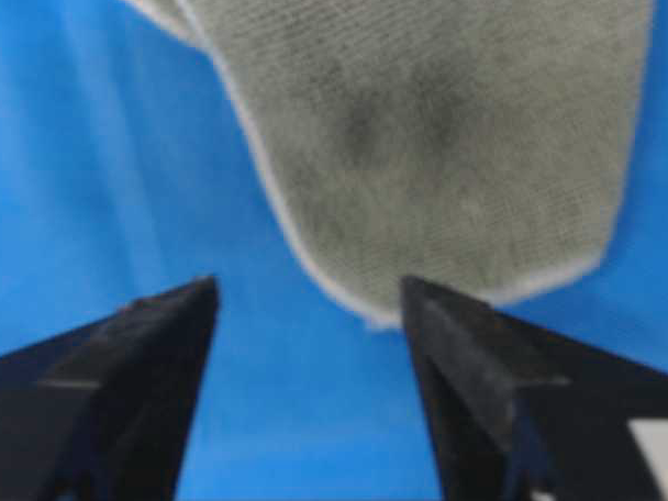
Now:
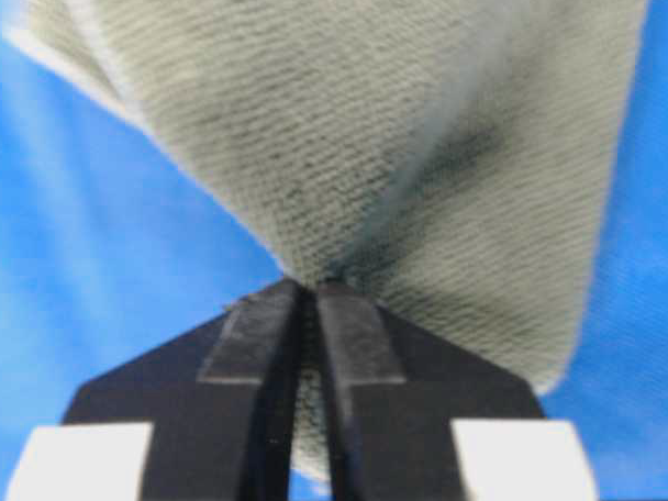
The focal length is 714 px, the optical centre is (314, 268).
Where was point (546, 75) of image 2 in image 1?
out of view
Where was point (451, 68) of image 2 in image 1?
out of view
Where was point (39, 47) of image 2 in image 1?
out of view
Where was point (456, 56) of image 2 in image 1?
out of view
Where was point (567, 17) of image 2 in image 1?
out of view
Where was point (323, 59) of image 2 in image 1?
out of view
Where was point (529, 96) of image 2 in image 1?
out of view
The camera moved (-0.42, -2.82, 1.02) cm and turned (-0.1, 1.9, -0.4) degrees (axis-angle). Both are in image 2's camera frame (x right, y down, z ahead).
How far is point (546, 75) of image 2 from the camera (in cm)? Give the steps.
In image 1: out of view, so can't triangulate
Estimated depth: about 17.0 cm
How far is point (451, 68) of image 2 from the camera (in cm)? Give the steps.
In image 1: out of view, so can't triangulate
Estimated depth: about 16.4 cm
